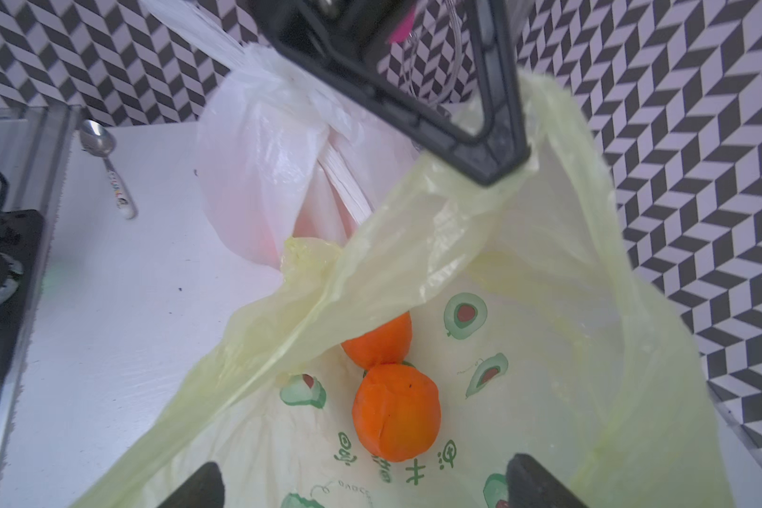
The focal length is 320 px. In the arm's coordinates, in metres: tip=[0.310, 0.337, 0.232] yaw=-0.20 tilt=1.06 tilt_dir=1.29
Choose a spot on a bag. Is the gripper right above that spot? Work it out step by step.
Bag: pixel (341, 507)
Spot straight below the gripper: (306, 501)
Gap right in the picture ≈ 0.027 m
Gap up in the picture ≈ -0.004 m
Picture right, in the arm's axes = (cos(yaw), sin(yaw)) = (cos(-0.20), sin(-0.20)) = (0.980, -0.199)
Picture up, in the arm's axes = (-sin(yaw), cos(yaw)) = (0.199, 0.980)
Move = gap right · picture right + gap up · picture up = 0.027 · (0.980, -0.199) + (-0.004) · (0.199, 0.980) = (0.026, -0.009) m
Target = tip + move = (0.310, 0.337) + (0.026, -0.009) = (0.336, 0.328) m
Distance to move = √(0.026² + (-0.009)²) = 0.028 m
Lined up (within 0.02 m)? 0.028 ≥ 0.02, so no
